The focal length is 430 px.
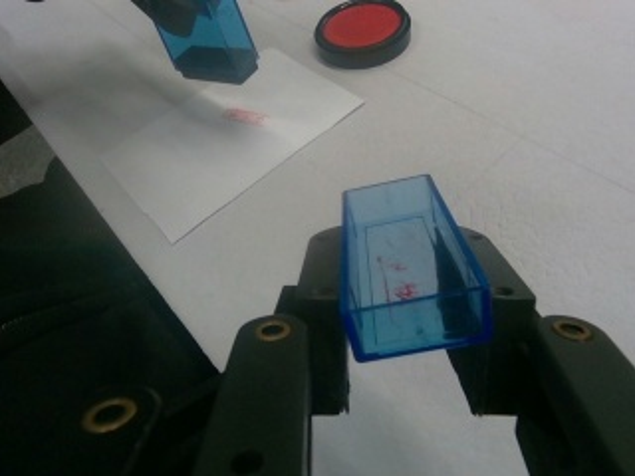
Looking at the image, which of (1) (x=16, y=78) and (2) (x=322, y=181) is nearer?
(2) (x=322, y=181)

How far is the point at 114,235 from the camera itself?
0.270 m

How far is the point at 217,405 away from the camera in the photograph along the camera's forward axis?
0.057 meters

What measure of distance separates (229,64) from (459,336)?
0.217 metres

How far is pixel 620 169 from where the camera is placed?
0.208 m

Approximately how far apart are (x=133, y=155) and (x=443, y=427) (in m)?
0.249

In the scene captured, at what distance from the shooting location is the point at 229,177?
26.4 centimetres

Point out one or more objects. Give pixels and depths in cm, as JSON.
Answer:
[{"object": "faint red imprint", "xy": [245, 118], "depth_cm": 29.2}]

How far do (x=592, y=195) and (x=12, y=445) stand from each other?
0.287 meters

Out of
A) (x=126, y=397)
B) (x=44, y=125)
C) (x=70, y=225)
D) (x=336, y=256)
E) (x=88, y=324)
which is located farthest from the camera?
(x=44, y=125)

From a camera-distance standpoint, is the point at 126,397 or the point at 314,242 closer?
the point at 126,397

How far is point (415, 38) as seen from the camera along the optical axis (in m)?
0.303

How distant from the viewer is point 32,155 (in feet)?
3.995

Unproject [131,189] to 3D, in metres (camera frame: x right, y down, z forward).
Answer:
(-0.113, -0.030, 0.276)

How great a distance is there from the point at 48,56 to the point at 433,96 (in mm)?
334

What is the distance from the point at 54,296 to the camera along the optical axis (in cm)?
23.7

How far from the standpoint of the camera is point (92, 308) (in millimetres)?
239

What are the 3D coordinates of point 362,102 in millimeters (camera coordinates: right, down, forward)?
(29, -88, 277)
